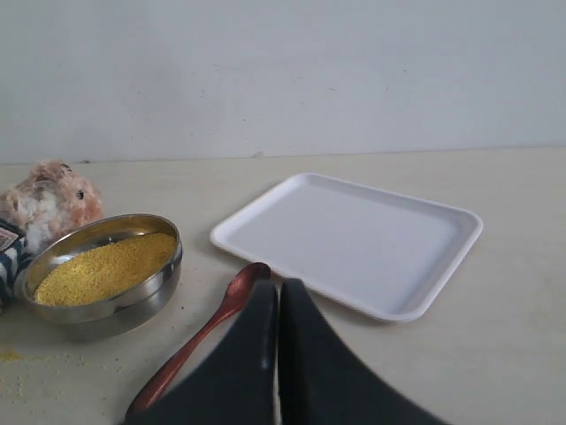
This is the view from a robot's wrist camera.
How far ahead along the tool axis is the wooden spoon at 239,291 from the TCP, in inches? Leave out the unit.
10.4
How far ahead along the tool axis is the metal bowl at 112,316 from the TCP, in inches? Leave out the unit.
8.0
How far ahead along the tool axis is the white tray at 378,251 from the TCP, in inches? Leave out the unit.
11.9
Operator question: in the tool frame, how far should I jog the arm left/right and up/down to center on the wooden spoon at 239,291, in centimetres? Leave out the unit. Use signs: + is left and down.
(3.7, 16.6)
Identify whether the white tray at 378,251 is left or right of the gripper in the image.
right
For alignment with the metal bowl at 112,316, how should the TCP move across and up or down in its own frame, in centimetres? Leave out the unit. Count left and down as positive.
(13.5, 14.8)
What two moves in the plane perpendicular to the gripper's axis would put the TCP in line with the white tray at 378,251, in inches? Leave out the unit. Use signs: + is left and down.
(-4.1, 5.7)
